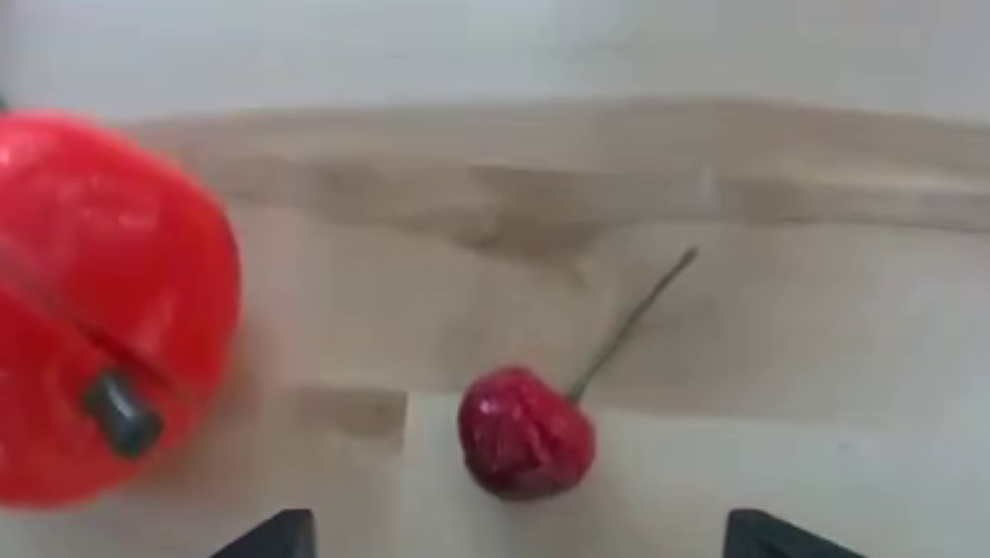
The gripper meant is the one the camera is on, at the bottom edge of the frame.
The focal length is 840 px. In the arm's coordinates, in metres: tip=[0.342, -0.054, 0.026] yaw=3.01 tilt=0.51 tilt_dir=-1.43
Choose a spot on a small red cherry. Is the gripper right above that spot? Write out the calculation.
Small red cherry: pixel (525, 433)
Spot straight below the gripper: (558, 535)
Error right in the image ≈ -0.004 m
Error up in the image ≈ 0.017 m
Image right, in the arm's axes = (cos(yaw), sin(yaw)) = (cos(3.01), sin(3.01)) = (-0.991, 0.131)
Image up, in the arm's axes = (-sin(yaw), cos(yaw)) = (-0.131, -0.991)
Move = error right × image right + error up × image up = -0.004 × (-0.991, 0.131) + 0.017 × (-0.131, -0.991) = (0.002, -0.017) m
Goal = tip + move = (0.342, -0.054) + (0.002, -0.017) = (0.344, -0.071) m
Length of the move = √(0.002² + (-0.017)²) = 0.017 m
Lined up (within 0.02 m)? 0.017 < 0.02, so yes
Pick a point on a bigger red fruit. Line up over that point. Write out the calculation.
Bigger red fruit: pixel (32, 304)
Spot straight below the gripper: (558, 535)
Error right in the image ≈ -0.069 m
Error up in the image ≈ 0.031 m
Image right, in the arm's axes = (cos(yaw), sin(yaw)) = (cos(3.01), sin(3.01)) = (-0.991, 0.131)
Image up, in the arm's axes = (-sin(yaw), cos(yaw)) = (-0.131, -0.991)
Move = error right × image right + error up × image up = -0.069 × (-0.991, 0.131) + 0.031 × (-0.131, -0.991) = (0.064, -0.040) m
Goal = tip + move = (0.342, -0.054) + (0.064, -0.040) = (0.406, -0.094) m
Length of the move = √(0.064² + (-0.040)²) = 0.075 m
Lined up before the move (within 0.02 m)? 0.075 ≥ 0.02, so no
